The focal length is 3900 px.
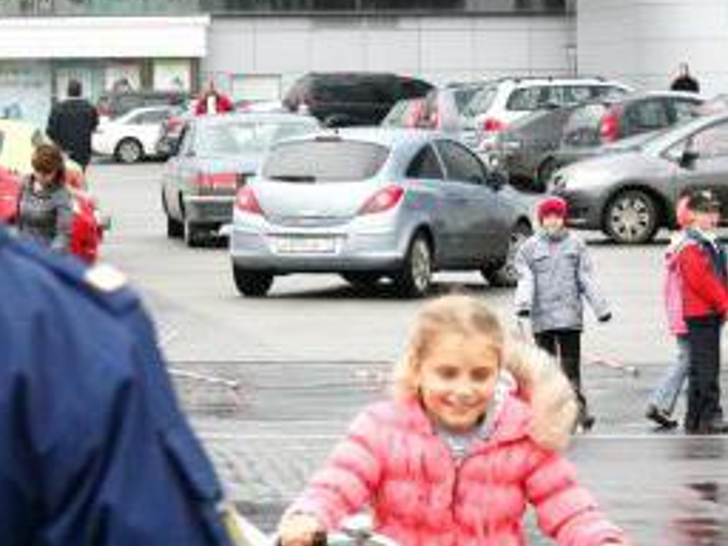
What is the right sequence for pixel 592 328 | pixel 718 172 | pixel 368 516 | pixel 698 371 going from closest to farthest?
pixel 368 516 → pixel 698 371 → pixel 592 328 → pixel 718 172

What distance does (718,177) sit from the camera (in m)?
42.6

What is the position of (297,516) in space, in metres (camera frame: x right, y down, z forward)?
(-0.12, 0.45, 7.15)

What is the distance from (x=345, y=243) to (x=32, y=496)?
31.8 metres

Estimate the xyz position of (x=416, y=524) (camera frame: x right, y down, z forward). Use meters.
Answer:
(0.10, 0.48, 7.37)

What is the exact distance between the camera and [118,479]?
3.12 m

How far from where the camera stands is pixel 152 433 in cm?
316

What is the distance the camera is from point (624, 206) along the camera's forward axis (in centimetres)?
4289

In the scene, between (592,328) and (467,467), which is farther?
(592,328)

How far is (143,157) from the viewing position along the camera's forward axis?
254 ft

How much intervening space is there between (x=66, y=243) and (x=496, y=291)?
991 cm

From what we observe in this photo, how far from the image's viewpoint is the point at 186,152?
4447cm

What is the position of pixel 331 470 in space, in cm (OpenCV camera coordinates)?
(-6, 37, 726)

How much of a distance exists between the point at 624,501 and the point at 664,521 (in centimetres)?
95

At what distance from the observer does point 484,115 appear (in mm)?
58526

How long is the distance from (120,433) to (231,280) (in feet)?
116

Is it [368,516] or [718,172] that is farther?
[718,172]

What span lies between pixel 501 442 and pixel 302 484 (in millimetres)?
12918

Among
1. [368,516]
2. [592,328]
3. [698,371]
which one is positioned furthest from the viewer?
[592,328]

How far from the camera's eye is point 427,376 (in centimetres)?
733

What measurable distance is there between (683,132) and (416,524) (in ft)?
119

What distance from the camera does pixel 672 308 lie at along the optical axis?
24.3m

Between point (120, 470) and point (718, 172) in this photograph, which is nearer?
point (120, 470)
